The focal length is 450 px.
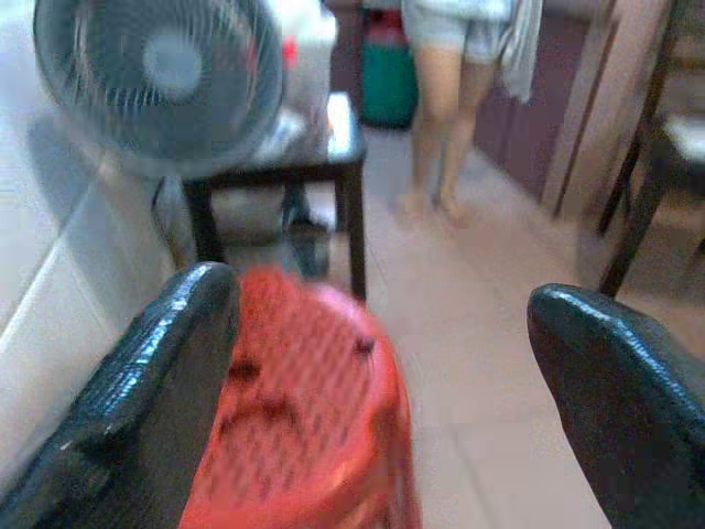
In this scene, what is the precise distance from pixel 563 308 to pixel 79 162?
2.414ft

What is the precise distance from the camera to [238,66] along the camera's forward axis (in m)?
0.528

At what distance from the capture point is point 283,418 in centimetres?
41.3

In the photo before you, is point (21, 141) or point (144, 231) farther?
point (144, 231)

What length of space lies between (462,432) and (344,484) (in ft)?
1.965

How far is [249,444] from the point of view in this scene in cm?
39.1

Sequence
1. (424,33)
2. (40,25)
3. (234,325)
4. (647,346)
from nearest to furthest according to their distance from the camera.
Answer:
(647,346) → (234,325) → (40,25) → (424,33)

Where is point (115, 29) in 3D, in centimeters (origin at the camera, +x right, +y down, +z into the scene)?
(-26.1, -25.6, 48.0)

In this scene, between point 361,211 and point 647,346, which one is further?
point 361,211

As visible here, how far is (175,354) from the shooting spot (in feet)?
0.221

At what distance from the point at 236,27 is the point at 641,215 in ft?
3.025

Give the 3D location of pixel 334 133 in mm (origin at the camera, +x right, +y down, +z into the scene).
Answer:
(-51, -298, 1012)

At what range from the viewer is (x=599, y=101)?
1.258 m

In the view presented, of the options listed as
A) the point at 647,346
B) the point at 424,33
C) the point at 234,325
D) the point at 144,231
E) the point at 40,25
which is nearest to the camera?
the point at 647,346

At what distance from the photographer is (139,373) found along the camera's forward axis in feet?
0.204

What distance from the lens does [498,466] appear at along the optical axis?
33.61 inches

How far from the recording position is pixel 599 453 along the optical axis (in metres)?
0.078

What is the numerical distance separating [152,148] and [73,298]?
227 millimetres

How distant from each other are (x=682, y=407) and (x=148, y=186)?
1.004m

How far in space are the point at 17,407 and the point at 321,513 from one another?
1.058 ft

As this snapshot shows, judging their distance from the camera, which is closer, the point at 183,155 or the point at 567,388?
the point at 567,388

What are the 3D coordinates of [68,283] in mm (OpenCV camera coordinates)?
(-372, 22, 575)

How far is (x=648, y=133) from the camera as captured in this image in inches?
41.60
